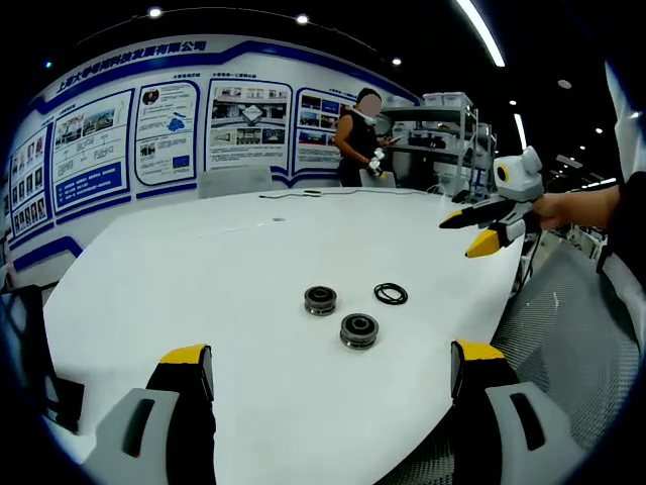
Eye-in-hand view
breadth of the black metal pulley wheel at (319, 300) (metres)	0.04
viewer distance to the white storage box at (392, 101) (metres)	2.42
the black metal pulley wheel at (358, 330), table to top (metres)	0.02
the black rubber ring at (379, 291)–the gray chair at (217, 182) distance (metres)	1.04
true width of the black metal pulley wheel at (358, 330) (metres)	0.04
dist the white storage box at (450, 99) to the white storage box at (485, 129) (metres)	1.18
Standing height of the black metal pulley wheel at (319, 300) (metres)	0.02
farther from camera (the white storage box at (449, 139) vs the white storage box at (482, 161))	white storage box at (482, 161)
